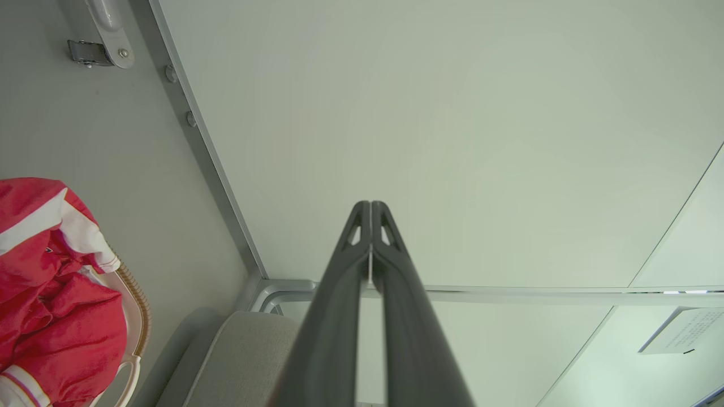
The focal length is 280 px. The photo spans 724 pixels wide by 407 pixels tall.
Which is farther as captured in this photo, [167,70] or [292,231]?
[292,231]

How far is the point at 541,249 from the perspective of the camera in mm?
698

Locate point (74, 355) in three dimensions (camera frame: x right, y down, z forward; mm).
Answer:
(-335, 189, 292)

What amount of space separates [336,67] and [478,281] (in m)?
0.687

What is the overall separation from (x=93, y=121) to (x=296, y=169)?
0.374m

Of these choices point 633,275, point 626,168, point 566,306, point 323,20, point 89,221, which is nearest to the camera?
point 89,221

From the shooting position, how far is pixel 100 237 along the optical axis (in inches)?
12.53

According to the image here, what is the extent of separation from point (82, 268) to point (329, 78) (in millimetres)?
483

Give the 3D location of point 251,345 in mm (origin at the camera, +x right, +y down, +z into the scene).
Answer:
(-251, 343, 605)

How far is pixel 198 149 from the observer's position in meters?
0.702

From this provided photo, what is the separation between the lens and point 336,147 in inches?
24.26

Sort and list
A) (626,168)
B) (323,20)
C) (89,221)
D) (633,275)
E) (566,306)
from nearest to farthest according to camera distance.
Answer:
(89,221)
(323,20)
(626,168)
(633,275)
(566,306)

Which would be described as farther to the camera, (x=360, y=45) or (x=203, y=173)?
(x=203, y=173)

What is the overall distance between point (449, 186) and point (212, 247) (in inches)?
25.41

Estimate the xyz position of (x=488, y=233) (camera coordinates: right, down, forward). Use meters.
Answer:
(0.318, 0.101, 0.695)

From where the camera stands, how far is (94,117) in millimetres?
447

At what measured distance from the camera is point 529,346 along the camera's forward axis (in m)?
0.941

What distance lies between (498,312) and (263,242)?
0.766m

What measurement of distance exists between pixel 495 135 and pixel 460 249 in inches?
12.74

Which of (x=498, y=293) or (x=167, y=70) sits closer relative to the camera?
(x=167, y=70)

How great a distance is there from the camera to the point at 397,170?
0.632 metres

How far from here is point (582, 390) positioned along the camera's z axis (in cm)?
106.1

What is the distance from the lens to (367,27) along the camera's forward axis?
0.481m
